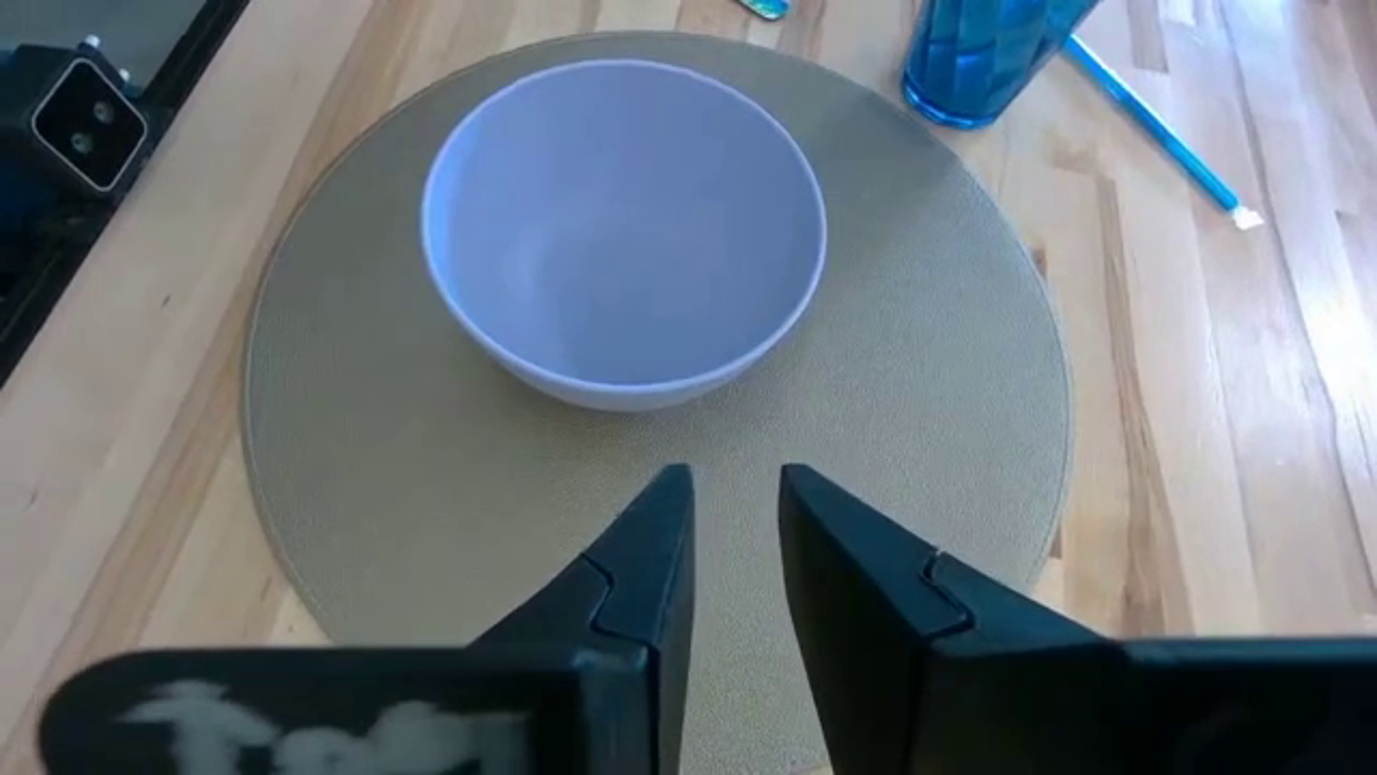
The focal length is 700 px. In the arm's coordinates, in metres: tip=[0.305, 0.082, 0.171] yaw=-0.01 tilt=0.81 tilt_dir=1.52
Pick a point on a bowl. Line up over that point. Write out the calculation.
Bowl: at (625, 218)
Where the gripper would land: (692, 629)
Gap right in the picture ≈ -0.032 m
Gap up in the picture ≈ 0.178 m
Picture right, in the arm's axes = (cos(yaw), sin(yaw)) = (cos(-0.01), sin(-0.01)) = (1.000, -0.010)
Picture up, in the arm's axes = (-sin(yaw), cos(yaw)) = (0.010, 1.000)
Move = gap right × picture right + gap up × picture up = -0.032 × (1.000, -0.010) + 0.178 × (0.010, 1.000) = (-0.030, 0.178) m
Goal = tip + move = (0.305, 0.082) + (-0.030, 0.178) = (0.275, 0.260) m
Distance to move = √((-0.030)² + 0.178²) = 0.181 m
Lined up already (within 0.02 m)? 0.181 ≥ 0.02, so no
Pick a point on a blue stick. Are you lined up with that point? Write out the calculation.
Blue stick: at (1244, 218)
Where the gripper would land: (692, 629)
Gap right in the picture ≈ 0.311 m
Gap up in the picture ≈ 0.220 m
Picture right, in the arm's axes = (cos(yaw), sin(yaw)) = (cos(-0.01), sin(-0.01)) = (1.000, -0.010)
Picture up, in the arm's axes = (-sin(yaw), cos(yaw)) = (0.010, 1.000)
Move = gap right × picture right + gap up × picture up = 0.311 × (1.000, -0.010) + 0.220 × (0.010, 1.000) = (0.313, 0.217) m
Goal = tip + move = (0.305, 0.082) + (0.313, 0.217) = (0.618, 0.299) m
Distance to move = √(0.313² + 0.217²) = 0.381 m
Lined up (within 0.02 m)? 0.381 ≥ 0.02, so no
